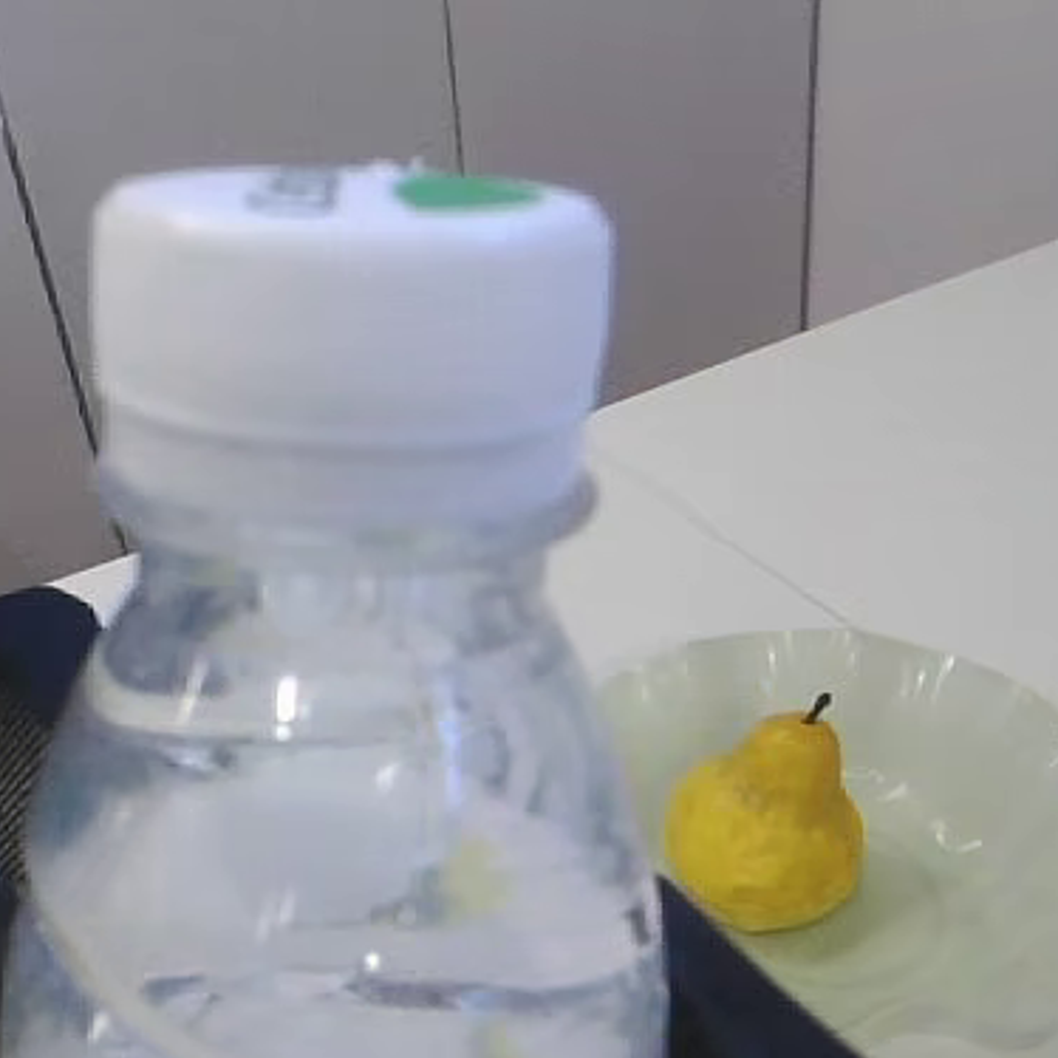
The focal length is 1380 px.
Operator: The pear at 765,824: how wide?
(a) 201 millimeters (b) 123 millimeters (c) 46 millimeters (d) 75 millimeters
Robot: d
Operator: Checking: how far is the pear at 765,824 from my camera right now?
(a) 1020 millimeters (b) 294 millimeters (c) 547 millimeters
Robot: c
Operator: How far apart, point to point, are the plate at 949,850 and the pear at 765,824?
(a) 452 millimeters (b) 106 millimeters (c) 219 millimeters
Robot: b
